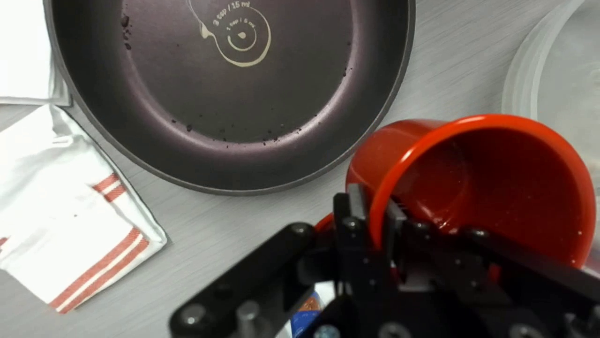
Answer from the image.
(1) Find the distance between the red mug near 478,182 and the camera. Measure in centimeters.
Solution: Somewhere near 20.0 centimeters.
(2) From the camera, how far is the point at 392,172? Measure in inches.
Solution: Estimated at 5.3 inches.
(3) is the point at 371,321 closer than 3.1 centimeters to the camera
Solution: no
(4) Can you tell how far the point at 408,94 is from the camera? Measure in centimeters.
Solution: About 38.4 centimeters from the camera.
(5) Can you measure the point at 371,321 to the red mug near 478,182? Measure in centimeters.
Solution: Somewhere around 15.5 centimeters.
